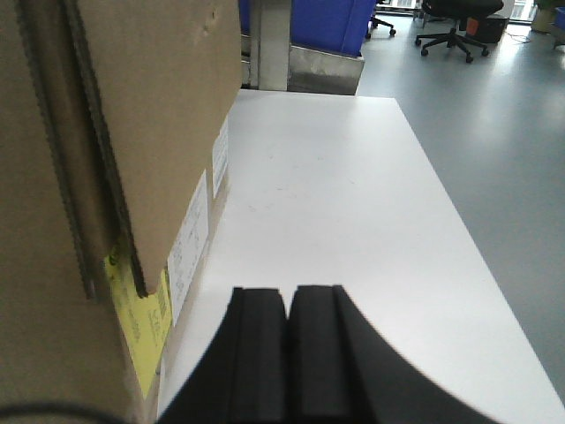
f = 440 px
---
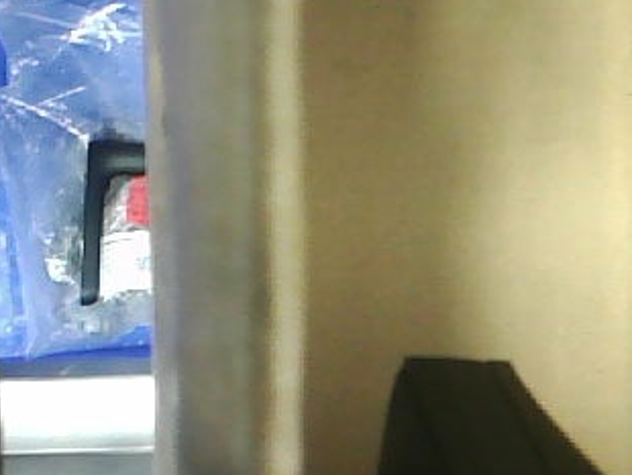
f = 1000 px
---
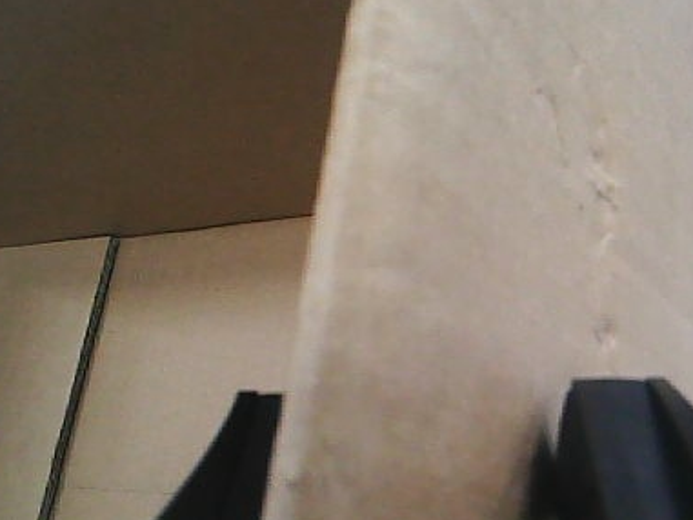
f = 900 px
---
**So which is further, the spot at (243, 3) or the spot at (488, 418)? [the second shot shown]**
The spot at (488, 418)

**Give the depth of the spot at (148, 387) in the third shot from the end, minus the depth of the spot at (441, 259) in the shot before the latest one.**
-10.0 cm

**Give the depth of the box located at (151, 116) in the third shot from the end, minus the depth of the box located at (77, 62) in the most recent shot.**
-12.8 cm

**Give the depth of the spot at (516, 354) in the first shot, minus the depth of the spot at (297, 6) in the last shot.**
6.6 cm

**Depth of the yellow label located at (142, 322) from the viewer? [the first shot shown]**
19.6 cm

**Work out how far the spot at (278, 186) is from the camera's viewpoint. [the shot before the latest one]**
7.3 cm

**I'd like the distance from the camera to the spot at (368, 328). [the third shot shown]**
7.7 cm

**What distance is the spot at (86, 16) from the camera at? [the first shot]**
11.6 cm

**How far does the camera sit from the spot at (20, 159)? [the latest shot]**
36.7 cm

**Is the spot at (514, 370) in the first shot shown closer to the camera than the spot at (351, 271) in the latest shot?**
No

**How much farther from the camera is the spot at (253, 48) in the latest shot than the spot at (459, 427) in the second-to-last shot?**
16.8 cm

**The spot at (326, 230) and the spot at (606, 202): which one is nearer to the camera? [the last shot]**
The spot at (326, 230)

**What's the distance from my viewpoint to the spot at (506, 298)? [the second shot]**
31.7 cm

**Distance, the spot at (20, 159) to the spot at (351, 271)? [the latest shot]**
31.9 cm

